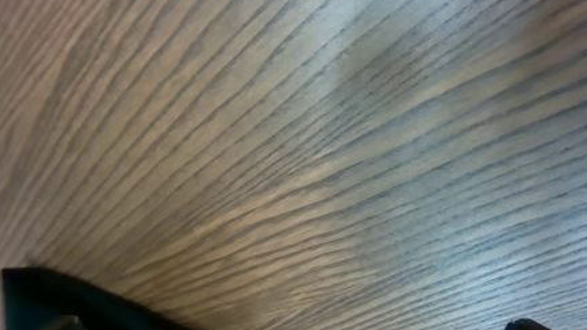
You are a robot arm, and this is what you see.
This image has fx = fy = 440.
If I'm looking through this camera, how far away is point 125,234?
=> 283 millimetres
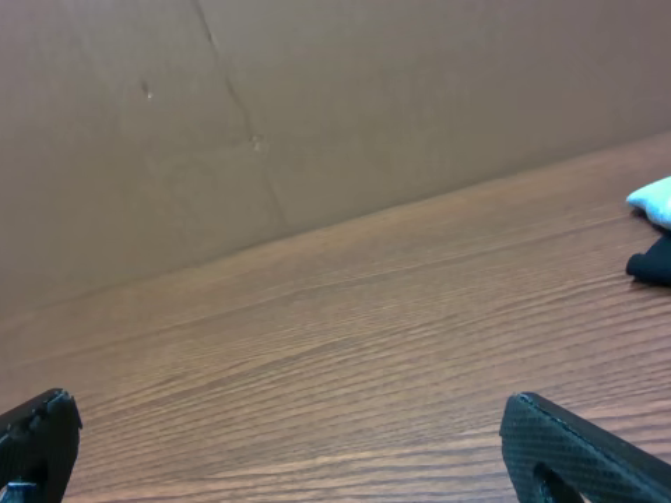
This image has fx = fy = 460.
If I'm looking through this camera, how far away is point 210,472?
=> 319 millimetres
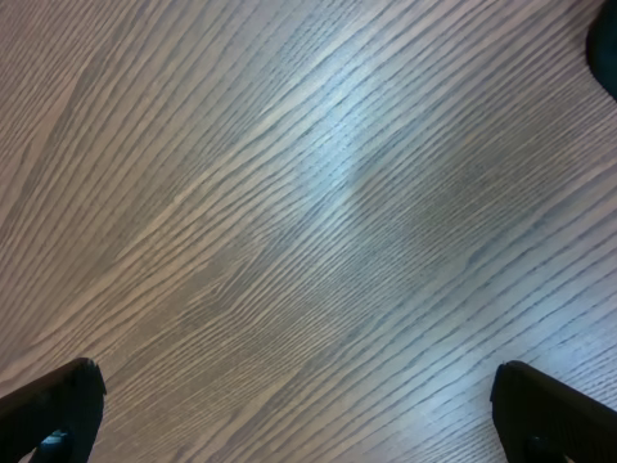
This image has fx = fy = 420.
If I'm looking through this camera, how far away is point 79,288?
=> 360 millimetres
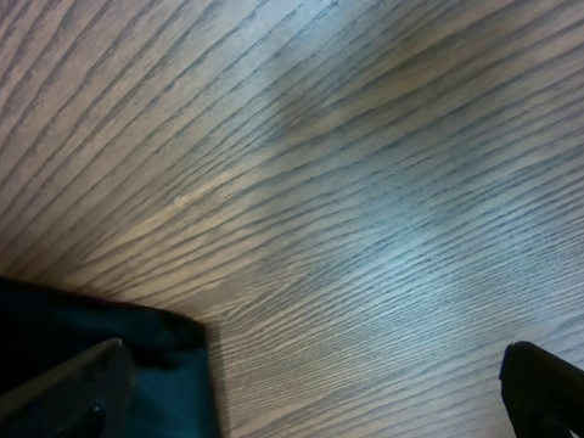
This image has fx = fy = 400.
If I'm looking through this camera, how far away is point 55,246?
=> 246 millimetres
